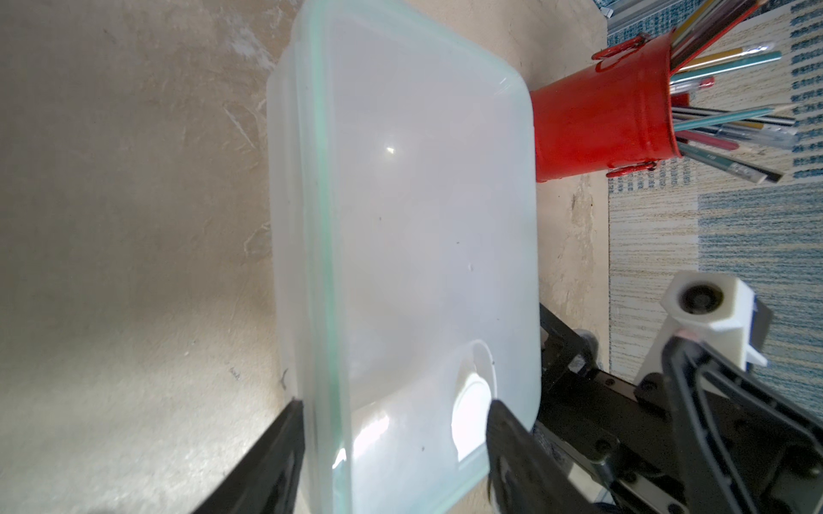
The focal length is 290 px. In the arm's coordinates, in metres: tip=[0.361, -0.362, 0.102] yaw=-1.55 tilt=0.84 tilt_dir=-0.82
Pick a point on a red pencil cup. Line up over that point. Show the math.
Red pencil cup: pixel (604, 111)
Going straight down, the gripper lands at: (303, 354)
Offset right in the image ~ 0.219 m
Offset up in the image ~ 0.165 m
Image right, in the arm's axes = (cos(yaw), sin(yaw)) = (cos(-1.55), sin(-1.55)) = (0.021, -1.000)
Image up, in the arm's axes = (-sin(yaw), cos(yaw)) = (1.000, 0.021)
Move = offset right * image right + offset up * image up = 0.219 * (0.021, -1.000) + 0.165 * (1.000, 0.021) = (0.170, -0.216) m
New position = tip + move = (0.361, -0.362) + (0.170, -0.216) = (0.531, -0.578) m
Distance to move = sqrt(0.170**2 + (-0.216)**2) = 0.275 m
Lined up before the move (within 0.02 m)? 0.275 >= 0.02, so no
